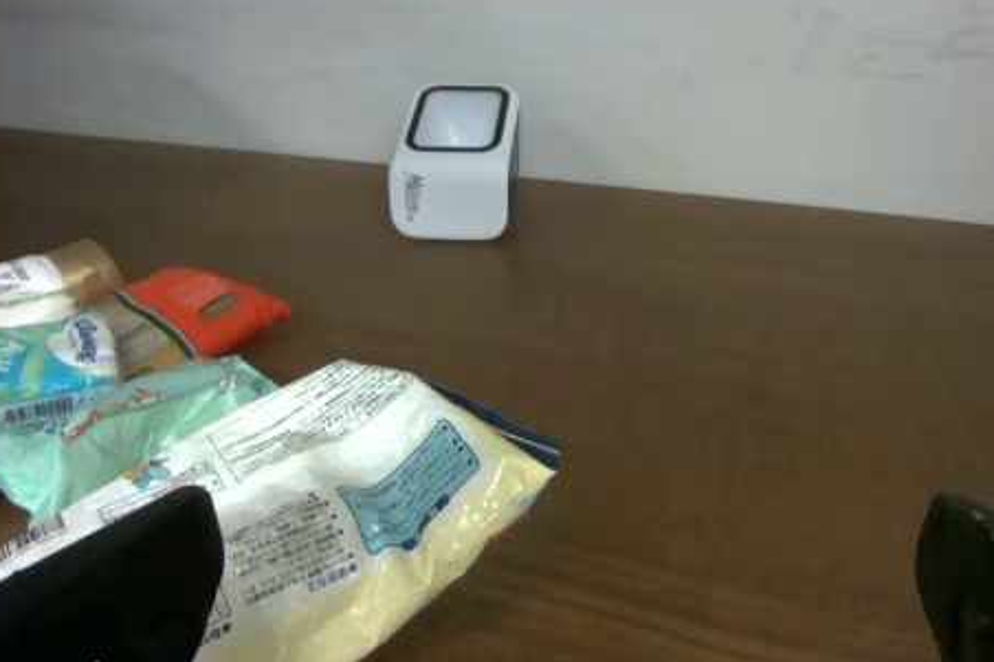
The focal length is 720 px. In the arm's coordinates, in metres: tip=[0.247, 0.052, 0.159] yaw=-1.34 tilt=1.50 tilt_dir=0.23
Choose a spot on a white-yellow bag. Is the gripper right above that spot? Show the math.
White-yellow bag: pixel (368, 476)
Going straight down, the gripper lands: below the picture
Offset right in the picture ≈ -0.085 m
Offset up in the picture ≈ 0.151 m
Picture right, in the arm's axes = (cos(yaw), sin(yaw)) = (cos(-1.34), sin(-1.34)) = (0.229, -0.973)
Picture up, in the arm's axes = (-sin(yaw), cos(yaw)) = (0.973, 0.229)
Move = offset right × picture right + offset up × picture up = -0.085 × (0.229, -0.973) + 0.151 × (0.973, 0.229) = (0.127, 0.117) m
Goal = tip + move = (0.247, 0.052) + (0.127, 0.117) = (0.374, 0.169) m
Distance to move = √(0.127² + 0.117²) = 0.173 m
Lined up (within 0.02 m)? 0.173 ≥ 0.02, so no
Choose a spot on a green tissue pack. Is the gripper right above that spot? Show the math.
Green tissue pack: pixel (51, 465)
Going straight down, the gripper lands: below the picture
Offset right in the picture ≈ -0.212 m
Offset up in the picture ≈ 0.146 m
Picture right, in the arm's axes = (cos(yaw), sin(yaw)) = (cos(-1.34), sin(-1.34)) = (0.229, -0.973)
Picture up, in the arm's axes = (-sin(yaw), cos(yaw)) = (0.973, 0.229)
Move = offset right × picture right + offset up × picture up = -0.212 × (0.229, -0.973) + 0.146 × (0.973, 0.229) = (0.094, 0.240) m
Goal = tip + move = (0.247, 0.052) + (0.094, 0.240) = (0.341, 0.292) m
Distance to move = √(0.094² + 0.240²) = 0.258 m
Lined up (within 0.02 m)? 0.258 ≥ 0.02, so no
